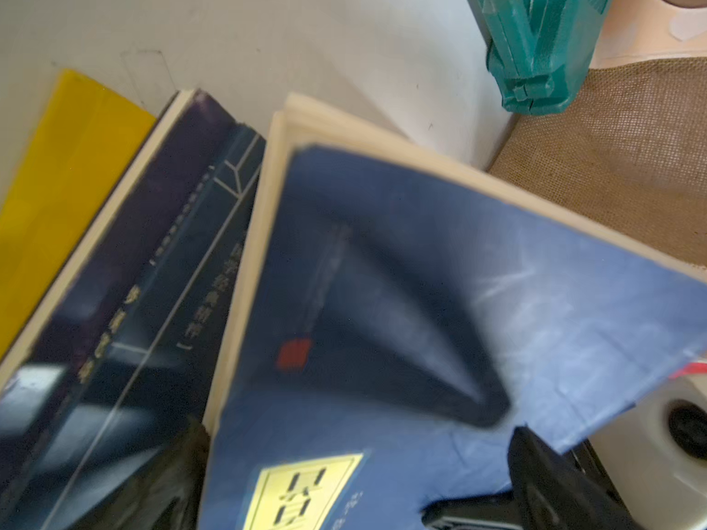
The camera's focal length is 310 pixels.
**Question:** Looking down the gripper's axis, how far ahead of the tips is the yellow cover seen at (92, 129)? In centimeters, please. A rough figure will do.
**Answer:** Approximately 3 cm

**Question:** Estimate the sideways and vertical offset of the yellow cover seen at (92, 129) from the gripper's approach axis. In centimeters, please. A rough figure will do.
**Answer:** Left: 7 cm, then up: 8 cm

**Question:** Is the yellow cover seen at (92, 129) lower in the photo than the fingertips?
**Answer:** No

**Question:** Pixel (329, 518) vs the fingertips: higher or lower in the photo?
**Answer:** Lower

